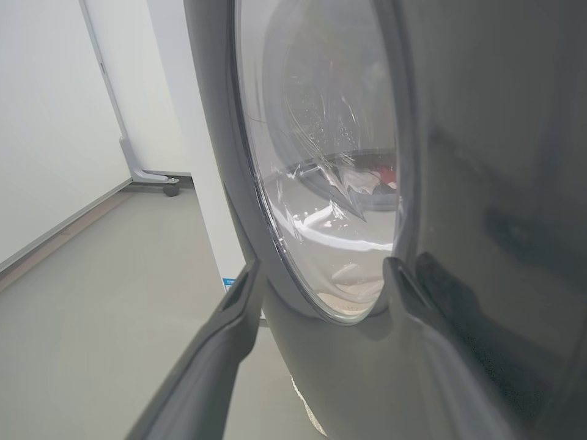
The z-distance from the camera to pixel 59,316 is 65 cm.
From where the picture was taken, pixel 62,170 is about 81 cm away.
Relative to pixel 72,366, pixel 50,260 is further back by 24 cm.
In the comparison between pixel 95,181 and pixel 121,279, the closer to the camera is pixel 121,279.
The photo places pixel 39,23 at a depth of 69 cm.
